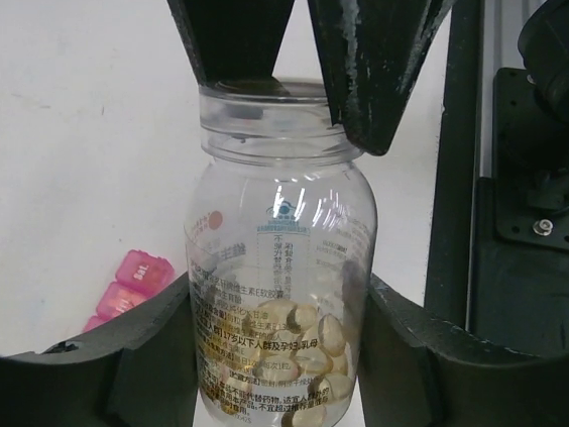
the spot at pixel <344, 89> camera depth ... 2.9 in.
farther one between the spot at pixel <32, 185> and the spot at pixel <82, 348> ... The spot at pixel <32, 185>.
estimated depth of the spot at pixel <298, 223> ... 3.3 in.
range to the spot at pixel <91, 312> ... 12.3 in.
direct distance the spot at pixel <298, 223>–the spot at pixel <344, 89> ... 1.1 in.
